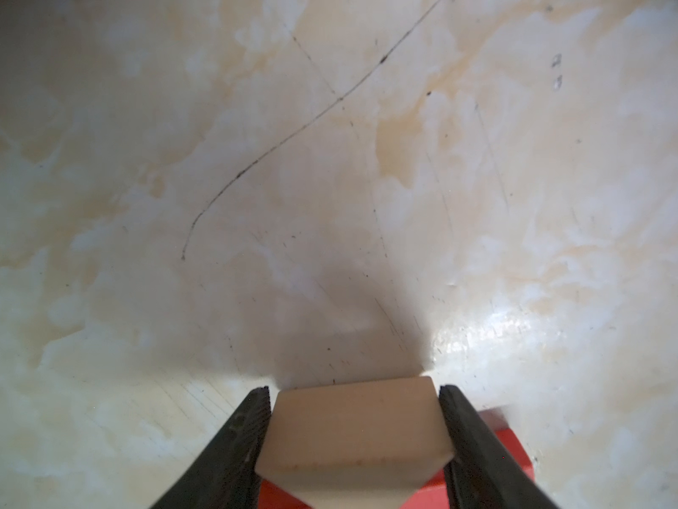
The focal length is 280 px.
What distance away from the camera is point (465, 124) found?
8.4cm

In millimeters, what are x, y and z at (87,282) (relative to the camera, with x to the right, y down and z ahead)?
(-85, 9, 100)

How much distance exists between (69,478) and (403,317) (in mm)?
149

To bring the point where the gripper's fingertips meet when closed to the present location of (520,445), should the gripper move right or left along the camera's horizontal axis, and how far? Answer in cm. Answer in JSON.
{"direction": "right", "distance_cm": 6.5}

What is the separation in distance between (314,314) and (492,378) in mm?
72

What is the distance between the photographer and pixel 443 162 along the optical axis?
87mm

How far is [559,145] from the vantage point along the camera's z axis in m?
0.085

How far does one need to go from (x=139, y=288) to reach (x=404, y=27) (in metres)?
0.114

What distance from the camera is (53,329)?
105 millimetres

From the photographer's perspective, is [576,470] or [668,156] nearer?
[668,156]

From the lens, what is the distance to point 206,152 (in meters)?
0.088

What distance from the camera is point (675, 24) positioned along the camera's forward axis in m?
0.076

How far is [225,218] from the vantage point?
93 millimetres

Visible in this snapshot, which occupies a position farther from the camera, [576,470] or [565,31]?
[576,470]

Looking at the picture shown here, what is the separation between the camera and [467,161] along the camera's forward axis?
0.087 metres

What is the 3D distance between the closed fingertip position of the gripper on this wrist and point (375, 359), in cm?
1.8

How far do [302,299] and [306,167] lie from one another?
4.2 cm

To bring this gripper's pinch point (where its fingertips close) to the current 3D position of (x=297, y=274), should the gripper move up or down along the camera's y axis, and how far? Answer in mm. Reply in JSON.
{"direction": "up", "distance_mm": 41}

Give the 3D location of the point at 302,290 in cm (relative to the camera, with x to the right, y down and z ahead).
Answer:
(-1.2, 1.2, 10.0)

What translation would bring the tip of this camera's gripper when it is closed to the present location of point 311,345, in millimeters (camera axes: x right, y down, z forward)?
(-13, -16, 9)

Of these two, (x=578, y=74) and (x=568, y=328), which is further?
(x=568, y=328)

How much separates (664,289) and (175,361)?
0.586ft

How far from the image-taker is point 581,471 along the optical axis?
4.73 inches

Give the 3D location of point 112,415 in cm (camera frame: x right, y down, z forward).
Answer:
(-8.7, 5.8, 11.5)

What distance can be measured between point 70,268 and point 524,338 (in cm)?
16.0
